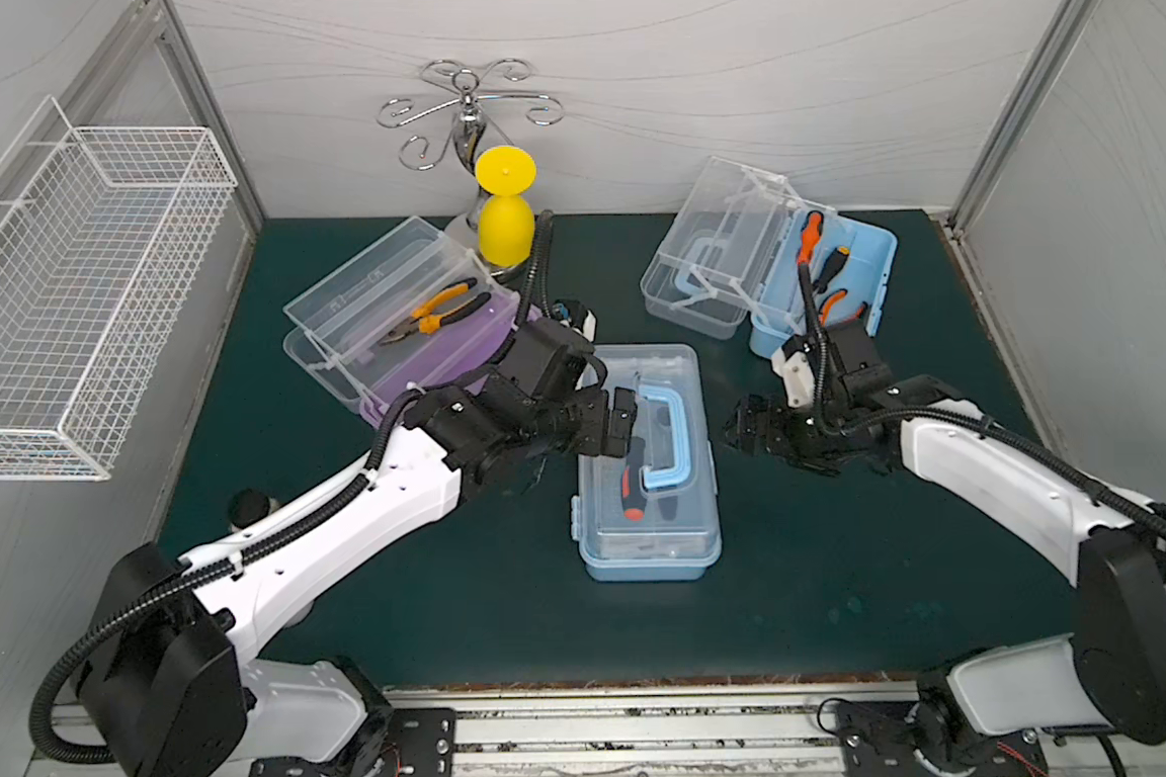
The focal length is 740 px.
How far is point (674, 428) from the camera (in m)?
0.852
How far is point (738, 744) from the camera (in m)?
0.763
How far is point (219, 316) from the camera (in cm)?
114.0
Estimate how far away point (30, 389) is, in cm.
65.8
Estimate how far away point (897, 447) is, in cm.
63.3
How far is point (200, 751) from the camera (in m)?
0.420
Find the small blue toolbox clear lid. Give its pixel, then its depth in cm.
(716, 268), 103.9 cm
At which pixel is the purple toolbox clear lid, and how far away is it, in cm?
(414, 293), 99.8 cm
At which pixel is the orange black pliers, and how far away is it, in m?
(440, 310), 0.994 m
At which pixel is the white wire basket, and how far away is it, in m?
(32, 334), 0.695 m
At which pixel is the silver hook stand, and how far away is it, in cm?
(459, 122), 96.6 cm
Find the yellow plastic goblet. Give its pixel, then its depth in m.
(507, 223), 0.984 m
